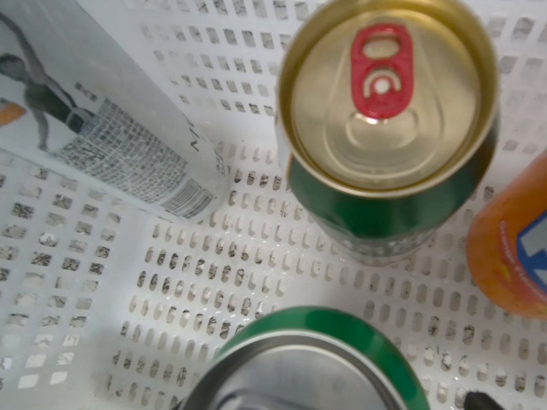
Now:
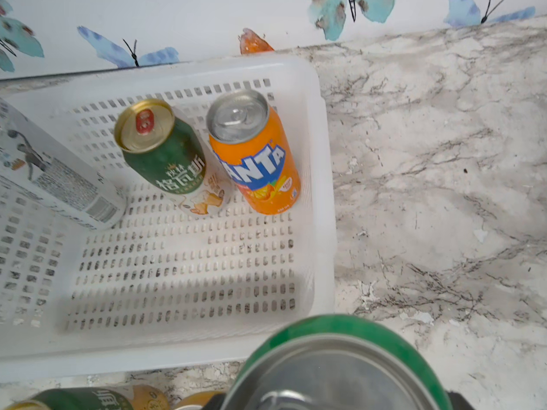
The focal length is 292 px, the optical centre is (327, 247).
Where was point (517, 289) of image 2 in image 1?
out of view
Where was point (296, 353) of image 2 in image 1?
moved
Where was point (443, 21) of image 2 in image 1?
out of view
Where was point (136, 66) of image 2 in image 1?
out of view
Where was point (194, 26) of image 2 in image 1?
out of view
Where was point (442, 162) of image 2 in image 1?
out of view
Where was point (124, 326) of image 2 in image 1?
out of view
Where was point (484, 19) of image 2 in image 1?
out of view
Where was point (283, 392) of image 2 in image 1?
moved
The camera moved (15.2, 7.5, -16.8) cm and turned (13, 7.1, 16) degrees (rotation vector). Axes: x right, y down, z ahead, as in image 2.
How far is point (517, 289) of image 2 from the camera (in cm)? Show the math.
Match in image 1: out of view, so can't triangulate
Estimated depth ≈ 28.8 cm
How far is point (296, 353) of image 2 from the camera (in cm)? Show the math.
Match in image 1: it moved, so can't triangulate
Estimated depth ≈ 7.1 cm
